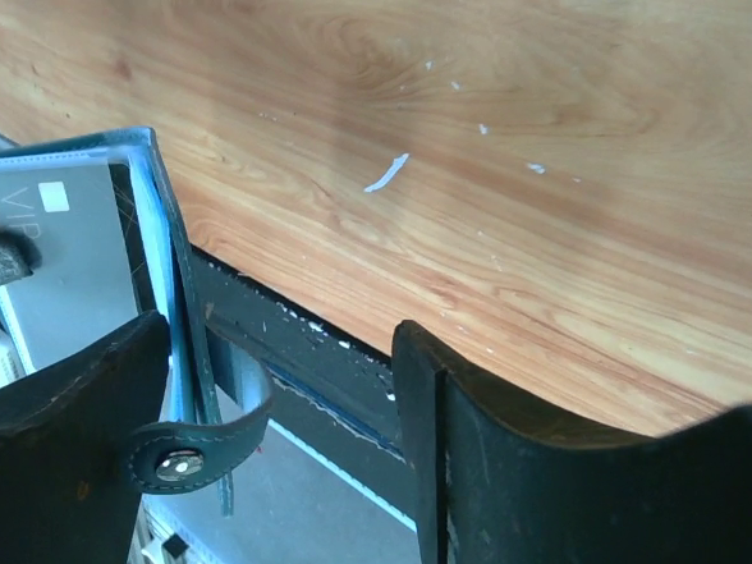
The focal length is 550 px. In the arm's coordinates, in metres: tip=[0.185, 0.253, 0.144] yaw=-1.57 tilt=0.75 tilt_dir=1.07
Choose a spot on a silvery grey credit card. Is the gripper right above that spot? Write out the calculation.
Silvery grey credit card: pixel (70, 261)
Going straight down, the gripper lands at: (481, 176)
Offset right in the image: about -0.092 m
Offset up in the image: about -0.010 m
Image right, in the arm's axes = (cos(yaw), sin(yaw)) = (cos(-1.57), sin(-1.57)) = (0.001, -1.000)
Image up, in the arm's axes = (-sin(yaw), cos(yaw)) = (1.000, 0.001)
Move = offset right * image right + offset up * image up = -0.092 * (0.001, -1.000) + (-0.010) * (1.000, 0.001) = (-0.010, 0.092) m
Goal = tip + move = (0.185, 0.253) + (-0.010, 0.092) = (0.175, 0.345) m
Length of the move = sqrt((-0.010)^2 + 0.092^2) = 0.093 m
Lined up (within 0.02 m)? 0.093 >= 0.02, so no
